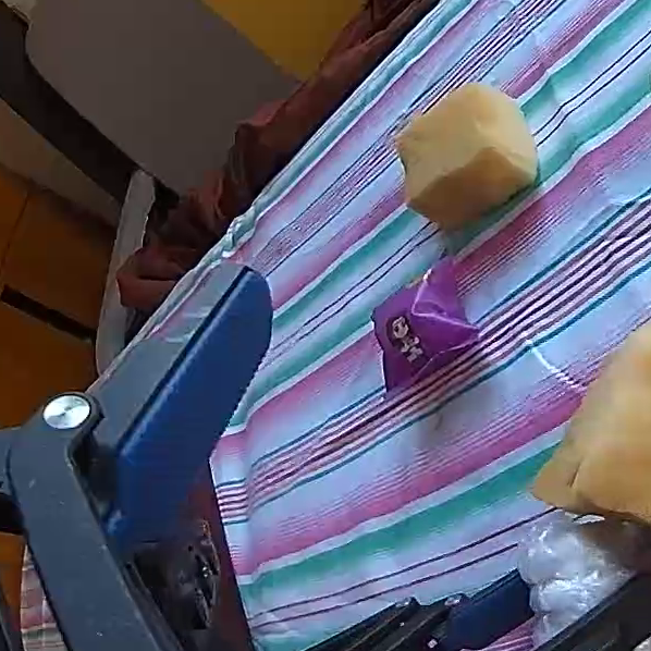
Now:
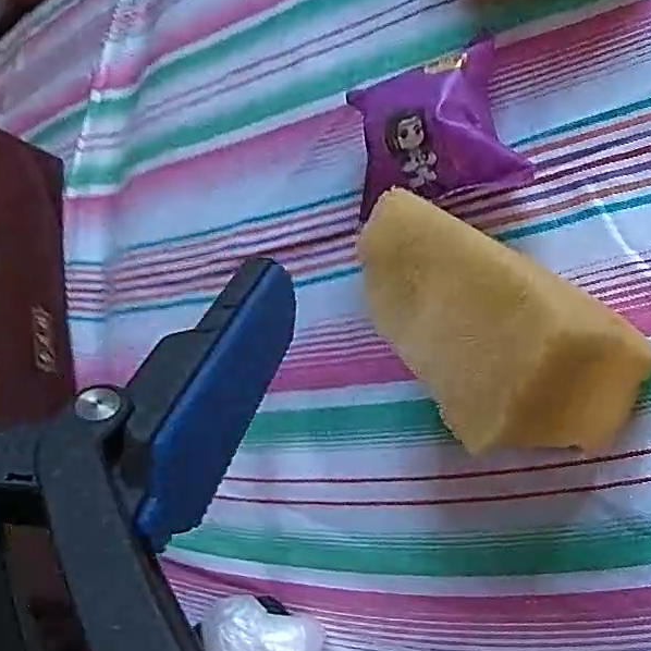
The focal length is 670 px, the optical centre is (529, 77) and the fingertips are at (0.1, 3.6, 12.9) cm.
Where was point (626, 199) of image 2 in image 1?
[545, 335]
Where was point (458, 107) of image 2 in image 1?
[427, 304]
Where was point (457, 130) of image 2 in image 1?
[427, 318]
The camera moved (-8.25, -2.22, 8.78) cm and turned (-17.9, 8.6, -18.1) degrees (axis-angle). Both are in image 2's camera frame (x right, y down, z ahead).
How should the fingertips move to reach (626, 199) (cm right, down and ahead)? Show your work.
Same point in image 1: (545, 335)
Lens distortion: significant, but it mostly cancels in the depth
With the camera's turn undone = (545, 335) rotated by (17.9, -8.6, 18.1) degrees = (402, 96)
Shift in x = 402 − 626 = -224 px
Pixels from centre = 402 − 529 = -127 px
Depth = (focal length × move right − pixels from centre × move ahead) ÷ shift = (670 × (-8.25) − (-127) × 8.78) ÷ (-224) = (-5527.5 − (-1115.06)) ÷ (-224) = -4412.44 ÷ (-224) = 19.7 cm
Right of the camera = (x − centre x) × depth ÷ focal length = (626 − 529) × 19.7 ÷ 670 = 2.9 cm
Down from the camera = (y − centre y) × depth ÷ focal length = (199 − 77) × 19.7 ÷ 670 = 3.6 cm
Offset = (right, down, depth) − fingertips = (2.9, 3.6, 19.7) − (0.1, 3.6, 12.9) = (2.8, 0.0, 6.8) cm
Between the fingers? no
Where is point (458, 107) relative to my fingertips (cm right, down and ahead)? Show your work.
Same point in image 1: (427, 304)
Lens distortion: too large to triangulate
Estimated depth ≈ 19.9 cm
Right of the camera = (x − centre x) × depth ÷ focal length = (458 − 529) × 19.9 ÷ 670 = -2.1 cm
Down from the camera = (y − centre y) × depth ÷ focal length = (107 − 77) × 19.9 ÷ 670 = 0.9 cm
Offset = (right, down, depth) − fingertips = (-2.1, 0.9, 19.9) − (0.1, 3.6, 12.9) = (-2.2, -2.7, 7.0) cm
Between the fingers? no
